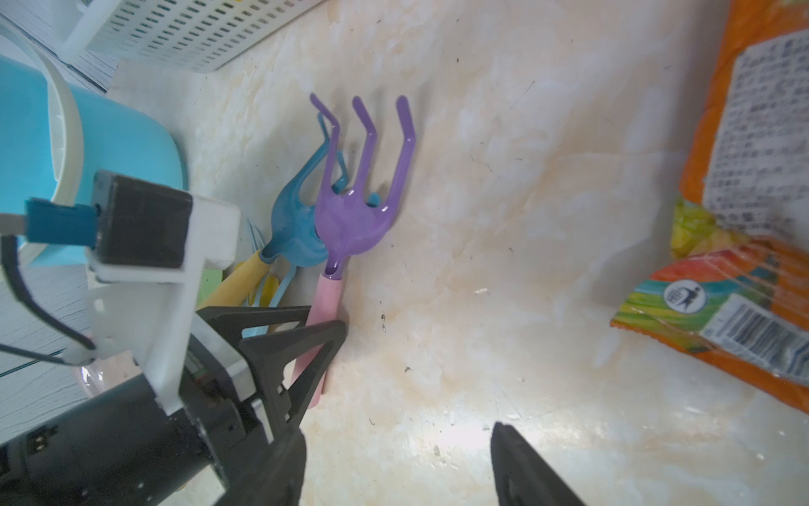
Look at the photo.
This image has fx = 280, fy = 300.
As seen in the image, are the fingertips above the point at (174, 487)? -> yes
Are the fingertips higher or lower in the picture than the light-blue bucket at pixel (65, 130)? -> lower
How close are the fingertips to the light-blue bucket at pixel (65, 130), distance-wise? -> 0.332 meters
